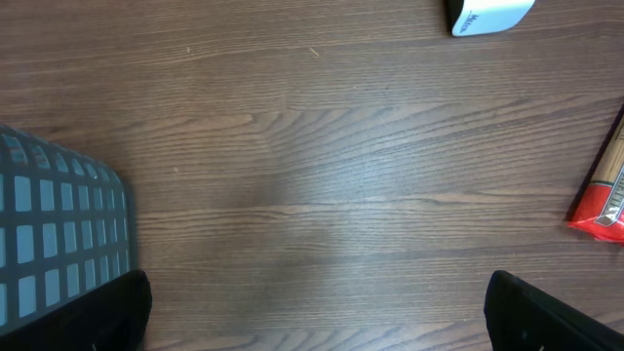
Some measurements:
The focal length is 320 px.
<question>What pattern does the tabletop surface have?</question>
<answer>Wood grain</answer>
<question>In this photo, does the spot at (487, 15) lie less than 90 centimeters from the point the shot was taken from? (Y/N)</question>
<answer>Y</answer>
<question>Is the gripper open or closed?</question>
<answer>Open</answer>
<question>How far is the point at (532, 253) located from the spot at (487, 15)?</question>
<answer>About 30.7 centimeters</answer>
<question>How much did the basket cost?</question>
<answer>The photo can't show what the basket cost.</answer>
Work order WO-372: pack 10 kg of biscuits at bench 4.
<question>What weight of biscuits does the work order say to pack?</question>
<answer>The work order says to pack 10 kg of biscuits.</answer>
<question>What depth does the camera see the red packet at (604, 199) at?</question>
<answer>About 38.9 centimeters</answer>
